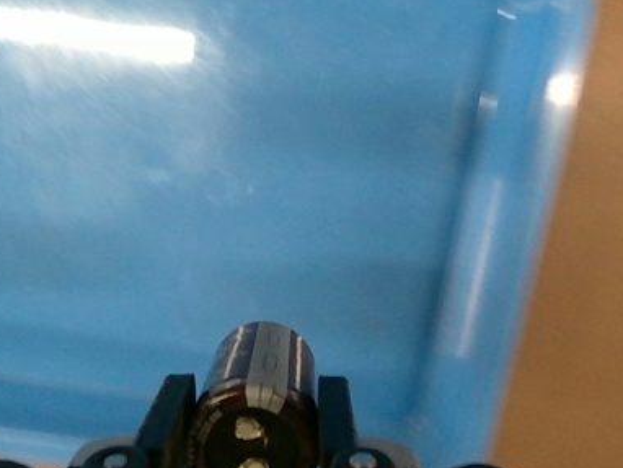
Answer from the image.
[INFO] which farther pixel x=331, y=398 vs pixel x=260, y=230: pixel x=260, y=230
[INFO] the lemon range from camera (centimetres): No lemon in this image.
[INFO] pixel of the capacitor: x=253, y=415
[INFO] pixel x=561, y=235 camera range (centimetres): 31
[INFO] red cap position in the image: Can't see any red cap.
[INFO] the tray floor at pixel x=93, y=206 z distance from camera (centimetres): 29
